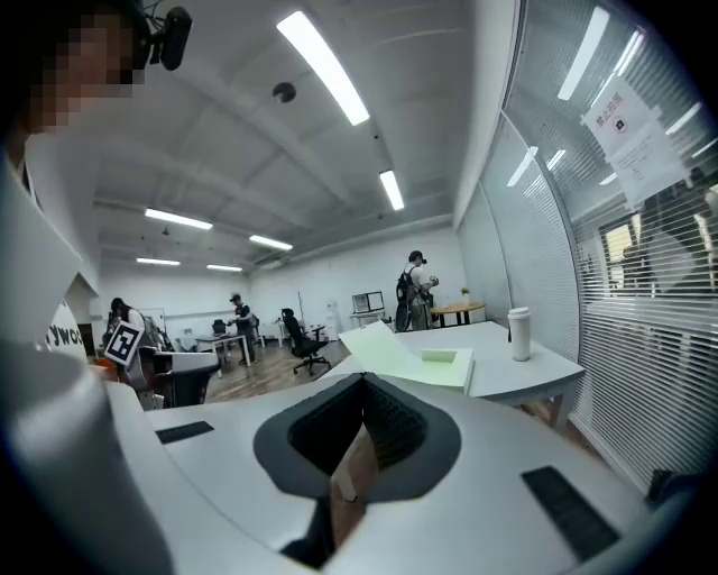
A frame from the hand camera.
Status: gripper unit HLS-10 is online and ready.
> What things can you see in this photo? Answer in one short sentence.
I can see a gripper, white tables, an open pale box, a white bottle, a black office chair, several people, ceiling lights and a glass partition with blinds.
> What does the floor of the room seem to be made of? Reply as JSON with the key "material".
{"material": "wood or wood-look planks"}
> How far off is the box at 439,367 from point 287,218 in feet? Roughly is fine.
15 ft.
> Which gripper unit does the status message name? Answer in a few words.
HLS-10
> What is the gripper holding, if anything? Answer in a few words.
Nothing that I can see.
